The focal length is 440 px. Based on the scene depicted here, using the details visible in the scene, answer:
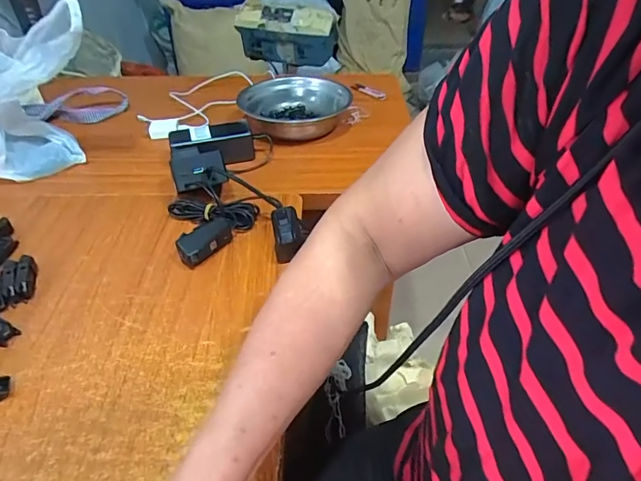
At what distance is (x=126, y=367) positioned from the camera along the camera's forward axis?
0.432 meters

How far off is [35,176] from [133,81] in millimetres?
419

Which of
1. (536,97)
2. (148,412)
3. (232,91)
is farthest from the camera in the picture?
(232,91)

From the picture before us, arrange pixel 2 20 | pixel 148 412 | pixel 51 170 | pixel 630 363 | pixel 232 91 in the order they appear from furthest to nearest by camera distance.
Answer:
pixel 2 20 > pixel 232 91 > pixel 51 170 > pixel 148 412 > pixel 630 363

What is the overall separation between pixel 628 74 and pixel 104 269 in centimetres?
53.4

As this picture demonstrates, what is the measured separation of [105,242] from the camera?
577 mm

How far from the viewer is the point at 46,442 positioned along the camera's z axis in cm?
37.8

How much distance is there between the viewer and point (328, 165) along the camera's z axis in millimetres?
706

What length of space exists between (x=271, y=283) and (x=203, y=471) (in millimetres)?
272

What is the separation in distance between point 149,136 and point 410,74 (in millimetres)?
2089

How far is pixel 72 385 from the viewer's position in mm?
417

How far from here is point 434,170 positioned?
24.8 centimetres

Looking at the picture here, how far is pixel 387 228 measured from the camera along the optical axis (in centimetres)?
30.2

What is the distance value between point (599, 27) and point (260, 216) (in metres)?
0.475

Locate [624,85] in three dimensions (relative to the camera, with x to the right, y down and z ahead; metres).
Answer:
(0.115, -0.058, 0.167)

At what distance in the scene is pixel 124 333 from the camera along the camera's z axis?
46.3 centimetres

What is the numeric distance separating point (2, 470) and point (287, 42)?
1048 millimetres

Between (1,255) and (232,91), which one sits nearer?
(1,255)

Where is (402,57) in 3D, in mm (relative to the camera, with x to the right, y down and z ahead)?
(441, -983, 2374)

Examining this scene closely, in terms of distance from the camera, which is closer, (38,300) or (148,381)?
(148,381)

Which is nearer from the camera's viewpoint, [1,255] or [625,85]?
[625,85]

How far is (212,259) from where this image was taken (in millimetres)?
534

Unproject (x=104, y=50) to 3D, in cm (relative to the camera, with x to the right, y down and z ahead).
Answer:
(-59.7, -52.6, 122.2)
